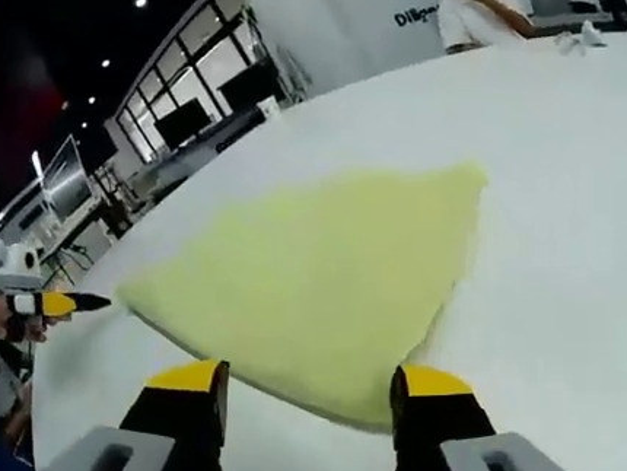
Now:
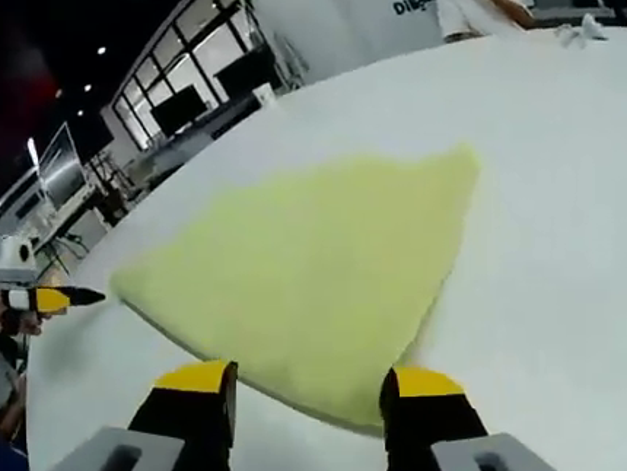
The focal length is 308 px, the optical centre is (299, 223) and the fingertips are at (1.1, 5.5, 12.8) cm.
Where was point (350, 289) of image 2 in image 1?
[359, 296]
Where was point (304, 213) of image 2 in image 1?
[312, 226]
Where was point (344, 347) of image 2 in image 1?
[353, 350]
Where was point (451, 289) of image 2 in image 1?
[458, 296]
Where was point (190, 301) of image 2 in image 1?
[199, 311]
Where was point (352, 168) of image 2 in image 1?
[359, 181]
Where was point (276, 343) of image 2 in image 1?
[285, 348]
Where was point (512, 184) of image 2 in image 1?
[515, 193]
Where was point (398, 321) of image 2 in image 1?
[405, 327]
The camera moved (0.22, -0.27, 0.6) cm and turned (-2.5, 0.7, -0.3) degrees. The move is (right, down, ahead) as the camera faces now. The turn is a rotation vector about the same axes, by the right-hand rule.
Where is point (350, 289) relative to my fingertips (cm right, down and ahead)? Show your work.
In image 1: (359, 296)
Lens distortion: small
Corrected for the turn = (359, 296) rotated by (2.5, -0.7, 0.3) degrees = (354, 282)
Shift in y = 282 − 289 = -7 px, too small to triangulate
Estimated depth ≈ 18.2 cm
Right of the camera = (x − centre x) × depth / focal length = (350 − 299) × 18.2 / 308 = 3.0 cm
Down from the camera = (y − centre y) × depth / focal length = (289 − 223) × 18.2 / 308 = 3.9 cm
From the fingertips = (right, down, depth) − fingertips = (3.0, 3.9, 18.2) − (1.1, 5.5, 12.8) = (1.9, -1.6, 5.4) cm
Would closing now pinch that exact spot? no
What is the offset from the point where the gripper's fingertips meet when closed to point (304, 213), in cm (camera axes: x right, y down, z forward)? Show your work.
In image 1: (312, 226)
Lens distortion: small
Corrected for the turn = (312, 226) rotated by (2.5, -0.7, 0.3) degrees = (308, 213)
Shift in x = 308 − 304 = 4 px, too small to triangulate
Estimated depth ≈ 28.7 cm
Right of the camera = (x − centre x) × depth / focal length = (304 − 299) × 28.7 / 308 = 0.5 cm
Down from the camera = (y − centre y) × depth / focal length = (213 − 223) × 28.7 / 308 = -0.9 cm
From the fingertips = (right, down, depth) − fingertips = (0.5, -0.9, 28.7) − (1.1, 5.5, 12.8) = (-0.6, -6.4, 15.9) cm
Would closing now pinch that exact spot? no
